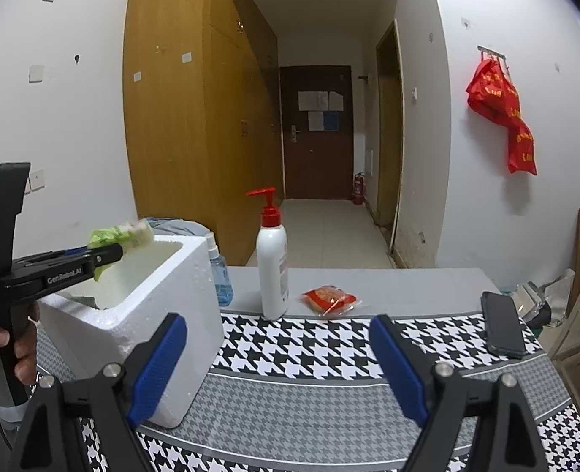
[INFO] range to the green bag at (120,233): 23 centimeters
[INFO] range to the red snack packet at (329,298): 40 centimeters
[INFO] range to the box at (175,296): 23 centimeters
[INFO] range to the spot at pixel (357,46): 295 centimeters
